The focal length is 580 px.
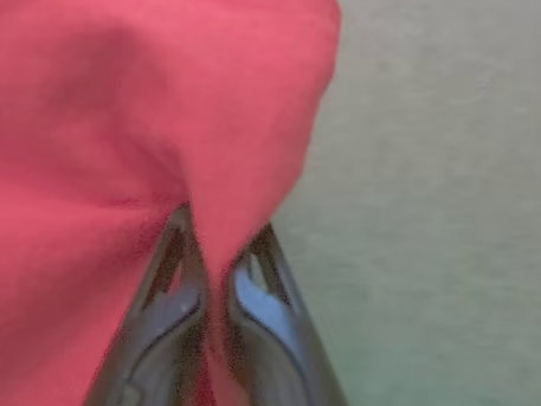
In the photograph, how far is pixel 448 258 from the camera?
180 mm

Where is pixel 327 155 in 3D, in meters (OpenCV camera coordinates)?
(0.018, -0.016, 0.191)

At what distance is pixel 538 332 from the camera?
0.17 metres

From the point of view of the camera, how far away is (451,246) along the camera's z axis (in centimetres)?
18.2

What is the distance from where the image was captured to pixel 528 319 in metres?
0.17

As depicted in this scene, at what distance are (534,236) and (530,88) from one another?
0.07 meters

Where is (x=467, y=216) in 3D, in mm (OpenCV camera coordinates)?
(60, 4, 188)

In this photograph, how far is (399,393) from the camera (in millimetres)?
158

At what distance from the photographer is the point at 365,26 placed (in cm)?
22.6

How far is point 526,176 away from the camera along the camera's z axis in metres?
0.20

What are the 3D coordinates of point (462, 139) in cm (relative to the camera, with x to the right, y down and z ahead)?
(6.5, -2.2, 20.5)

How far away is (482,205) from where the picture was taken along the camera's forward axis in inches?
7.55

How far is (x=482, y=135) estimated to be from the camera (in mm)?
207
